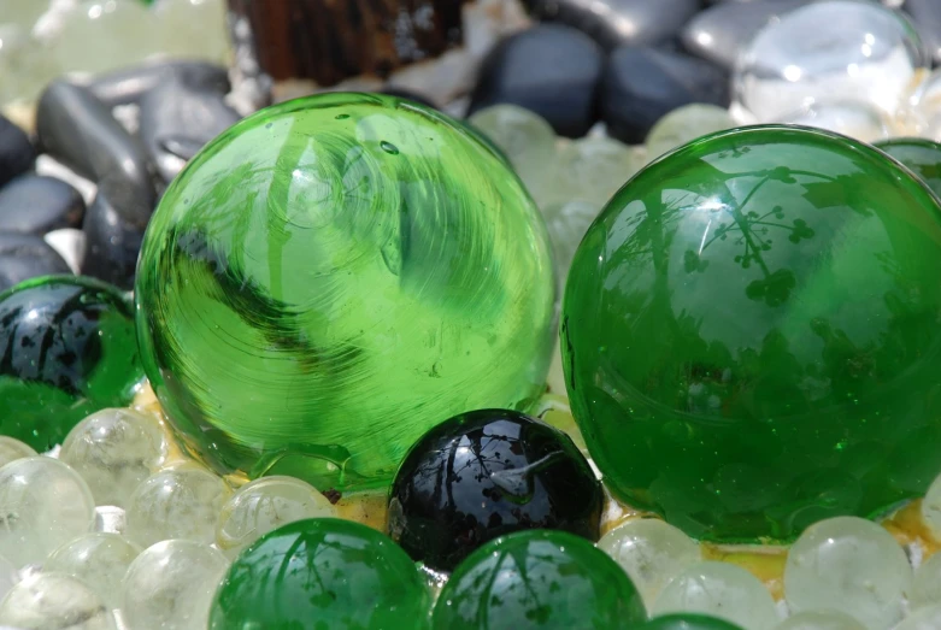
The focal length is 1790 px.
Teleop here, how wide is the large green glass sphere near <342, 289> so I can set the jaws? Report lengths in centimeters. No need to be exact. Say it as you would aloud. six centimetres
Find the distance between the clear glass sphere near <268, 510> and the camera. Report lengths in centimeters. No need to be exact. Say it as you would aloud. twenty-six centimetres
